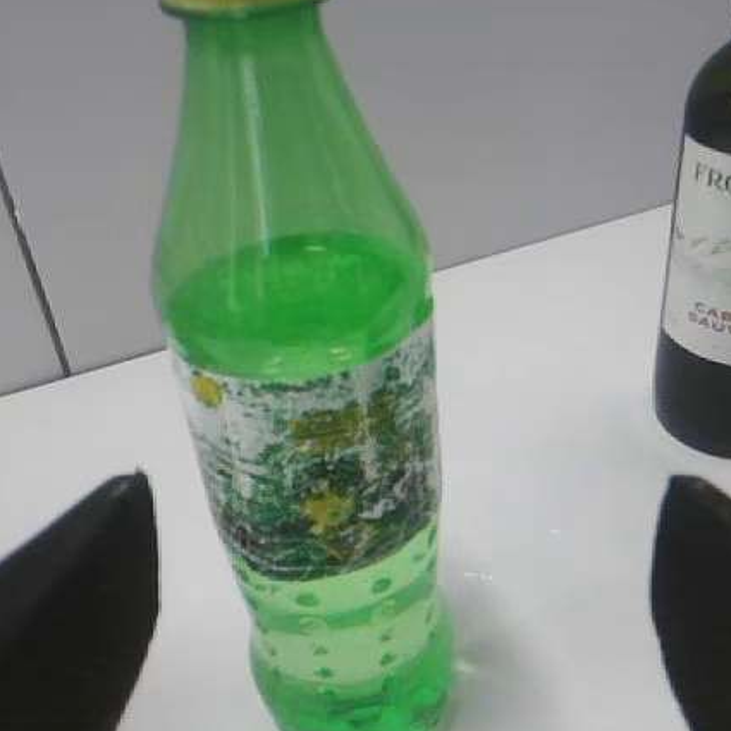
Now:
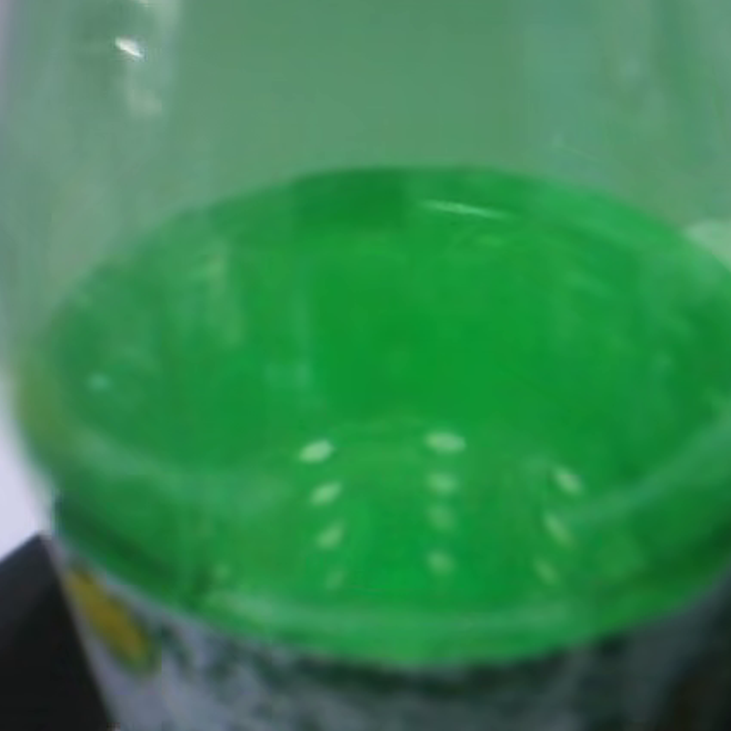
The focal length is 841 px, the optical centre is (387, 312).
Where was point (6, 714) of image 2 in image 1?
on the gripper
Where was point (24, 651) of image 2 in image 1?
on the gripper
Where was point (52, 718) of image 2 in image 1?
on the gripper
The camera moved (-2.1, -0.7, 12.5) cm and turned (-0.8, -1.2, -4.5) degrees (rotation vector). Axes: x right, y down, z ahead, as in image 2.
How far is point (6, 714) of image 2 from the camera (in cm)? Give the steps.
In image 1: it moves with the camera, so can't triangulate
Depth ≈ 7.8 cm
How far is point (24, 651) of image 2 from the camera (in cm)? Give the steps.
In image 1: it moves with the camera, so can't triangulate
Depth ≈ 8.1 cm
